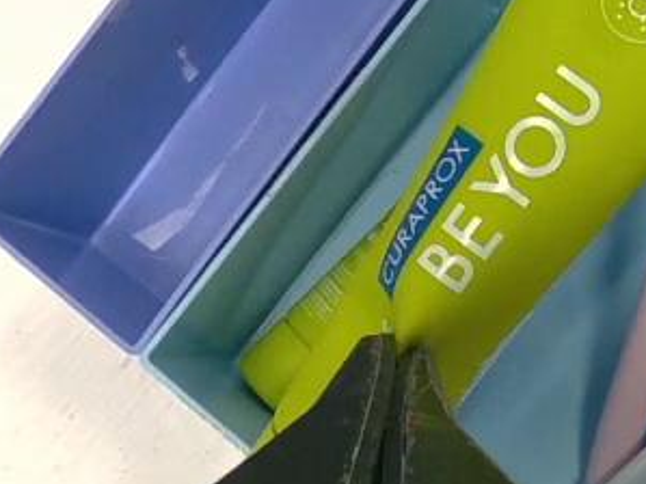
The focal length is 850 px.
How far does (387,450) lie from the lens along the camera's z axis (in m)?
0.095

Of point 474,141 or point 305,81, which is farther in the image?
point 305,81

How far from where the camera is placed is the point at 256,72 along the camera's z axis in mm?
318

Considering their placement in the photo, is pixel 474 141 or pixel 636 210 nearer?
pixel 474 141

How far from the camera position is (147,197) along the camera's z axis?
1.051 ft

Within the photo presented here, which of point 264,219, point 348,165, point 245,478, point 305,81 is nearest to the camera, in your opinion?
point 245,478

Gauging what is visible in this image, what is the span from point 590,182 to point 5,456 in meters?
0.263

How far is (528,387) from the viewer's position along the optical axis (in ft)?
0.920

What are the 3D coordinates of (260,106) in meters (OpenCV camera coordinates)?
(-0.022, -0.049, 0.316)

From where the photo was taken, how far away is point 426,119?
301mm

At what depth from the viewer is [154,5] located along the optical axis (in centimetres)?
27.2

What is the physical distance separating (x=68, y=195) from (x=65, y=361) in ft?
0.217

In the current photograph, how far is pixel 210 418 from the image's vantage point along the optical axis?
0.768 ft

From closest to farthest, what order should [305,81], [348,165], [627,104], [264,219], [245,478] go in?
[245,478] → [627,104] → [264,219] → [348,165] → [305,81]

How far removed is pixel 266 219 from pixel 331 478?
163mm

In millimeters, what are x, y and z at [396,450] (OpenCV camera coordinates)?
(8, 23, 95)

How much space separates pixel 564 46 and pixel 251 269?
14.6 centimetres

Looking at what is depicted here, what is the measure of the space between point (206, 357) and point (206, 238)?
54 mm

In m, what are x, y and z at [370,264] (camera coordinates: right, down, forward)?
(0.009, 0.004, 0.157)

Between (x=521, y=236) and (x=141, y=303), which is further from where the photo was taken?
(x=141, y=303)

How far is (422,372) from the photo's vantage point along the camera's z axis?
125 millimetres

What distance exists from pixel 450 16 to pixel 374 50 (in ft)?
0.112

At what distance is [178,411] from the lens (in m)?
0.311
